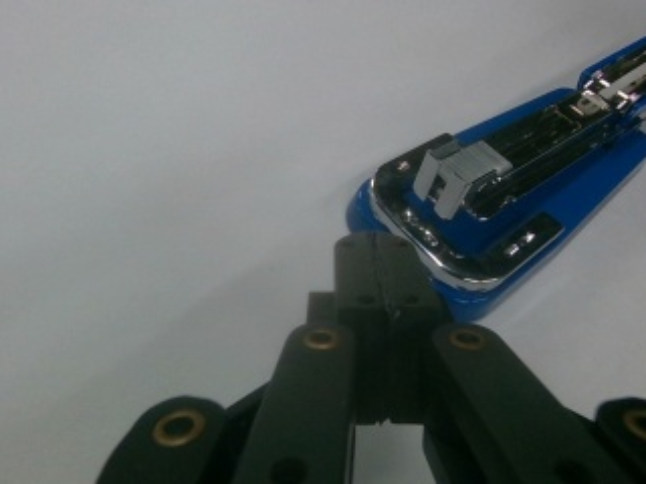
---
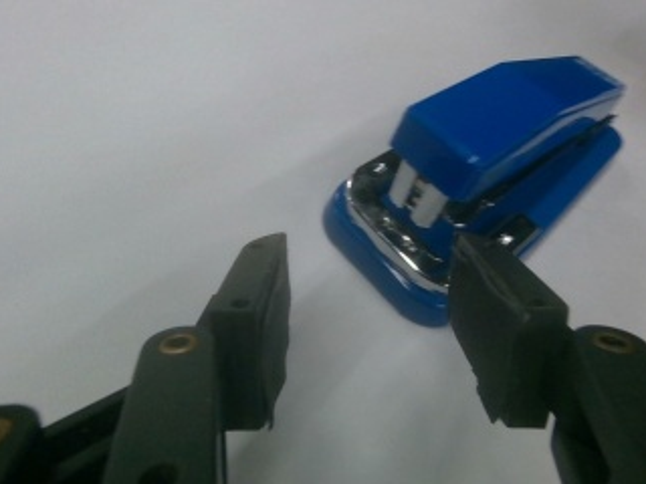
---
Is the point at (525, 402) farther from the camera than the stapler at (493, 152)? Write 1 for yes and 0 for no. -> 0
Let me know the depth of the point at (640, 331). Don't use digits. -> Fourteen centimetres
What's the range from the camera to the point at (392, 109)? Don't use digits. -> Eighteen centimetres
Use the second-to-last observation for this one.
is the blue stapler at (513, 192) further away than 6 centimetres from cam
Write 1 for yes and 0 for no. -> 1
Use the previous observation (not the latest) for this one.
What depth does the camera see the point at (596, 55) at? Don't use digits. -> Twenty-four centimetres
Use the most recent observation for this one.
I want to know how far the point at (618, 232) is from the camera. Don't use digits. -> Seventeen centimetres
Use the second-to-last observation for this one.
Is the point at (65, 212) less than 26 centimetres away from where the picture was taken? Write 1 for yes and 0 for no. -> 1
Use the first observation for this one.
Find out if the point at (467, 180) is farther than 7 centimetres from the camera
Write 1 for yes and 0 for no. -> 1
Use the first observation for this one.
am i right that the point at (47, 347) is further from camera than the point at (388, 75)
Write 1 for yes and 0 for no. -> 0
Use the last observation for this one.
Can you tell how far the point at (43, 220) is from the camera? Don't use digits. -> Thirteen centimetres
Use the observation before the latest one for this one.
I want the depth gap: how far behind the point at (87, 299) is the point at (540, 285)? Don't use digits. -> Two centimetres
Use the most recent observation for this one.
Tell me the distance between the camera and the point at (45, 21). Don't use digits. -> Eighteen centimetres
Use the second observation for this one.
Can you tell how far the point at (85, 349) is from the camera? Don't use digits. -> Eleven centimetres
